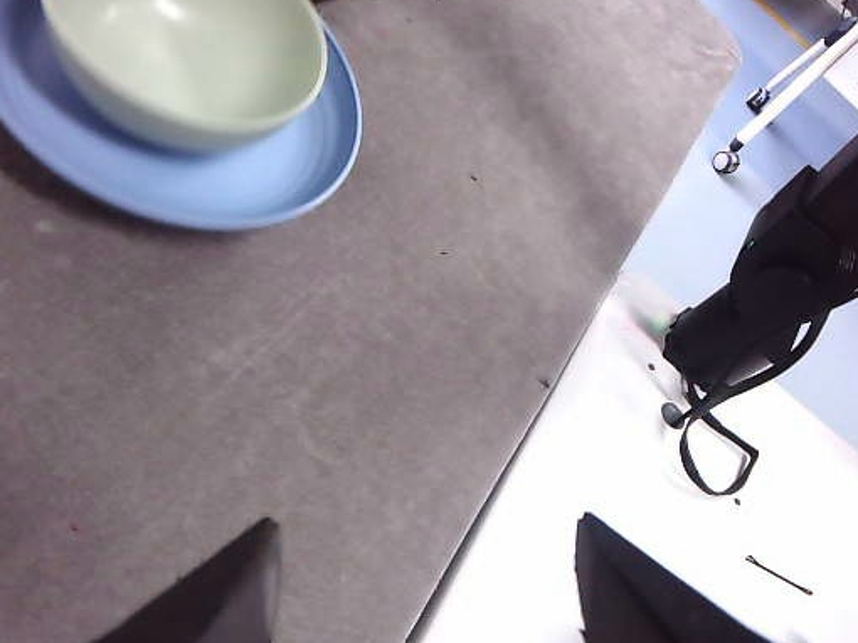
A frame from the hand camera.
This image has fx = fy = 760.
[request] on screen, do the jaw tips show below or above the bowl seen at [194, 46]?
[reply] Below.
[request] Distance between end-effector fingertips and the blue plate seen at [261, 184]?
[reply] 36.0 cm.
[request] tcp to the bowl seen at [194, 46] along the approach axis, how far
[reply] 39.3 cm.
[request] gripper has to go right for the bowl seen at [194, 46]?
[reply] No.
